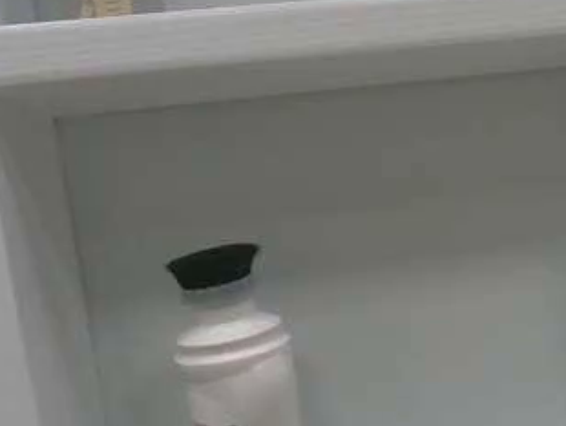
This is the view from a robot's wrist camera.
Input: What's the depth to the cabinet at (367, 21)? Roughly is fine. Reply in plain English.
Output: In this image, the depth of the cabinet at (367, 21) is roughly 0.23 m.
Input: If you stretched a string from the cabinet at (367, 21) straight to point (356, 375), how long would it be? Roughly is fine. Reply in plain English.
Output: A string stretched from the cabinet at (367, 21) to point (356, 375) would measure 0.17 m.
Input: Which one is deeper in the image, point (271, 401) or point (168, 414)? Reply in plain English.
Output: From the camera's viewpoint, the farther of point (168, 414) and point (271, 401) is point (168, 414).
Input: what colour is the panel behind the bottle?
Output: It's a plain grey, slightly greenish.
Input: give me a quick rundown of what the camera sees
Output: A pale bottle with a dark top stands in front of a flat grey panel, with its lower part cut off by the bottom of the frame. A light-coloured frame or ledge runs across the top and down the left side. A bit of something tan is just visible above the ledge at the top left.
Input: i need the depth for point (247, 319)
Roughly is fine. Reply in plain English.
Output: In camera coordinates, point (247, 319) has a depth of 0.25 m.
